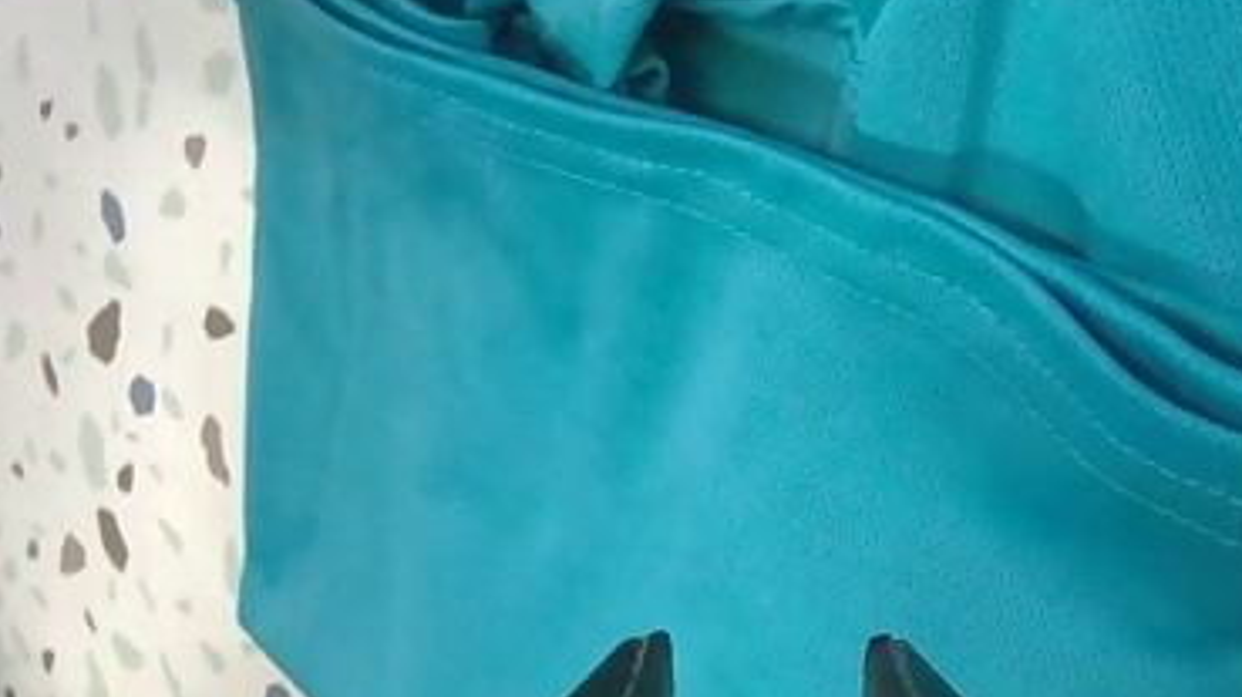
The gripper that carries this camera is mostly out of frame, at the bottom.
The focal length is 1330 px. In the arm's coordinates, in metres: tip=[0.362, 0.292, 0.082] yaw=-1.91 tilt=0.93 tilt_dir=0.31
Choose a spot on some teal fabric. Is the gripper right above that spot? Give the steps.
Teal fabric: pixel (890, 156)
Spot straight below the gripper: (1012, 582)
Offset right in the image: about -0.021 m
Offset up in the image: about 0.060 m
Image right, in the arm's axes = (cos(yaw), sin(yaw)) = (cos(-1.91), sin(-1.91)) = (-0.333, -0.943)
Image up, in the arm's axes = (-sin(yaw), cos(yaw)) = (0.943, -0.333)
Move = offset right * image right + offset up * image up = -0.021 * (-0.333, -0.943) + 0.060 * (0.943, -0.333) = (0.064, 0.000) m
New position = tip + move = (0.362, 0.292) + (0.064, 0.000) = (0.426, 0.292) m
Distance to move = sqrt(0.064^2 + 0.000^2) = 0.064 m
Lined up (within 0.02 m)? 0.064 >= 0.02, so no
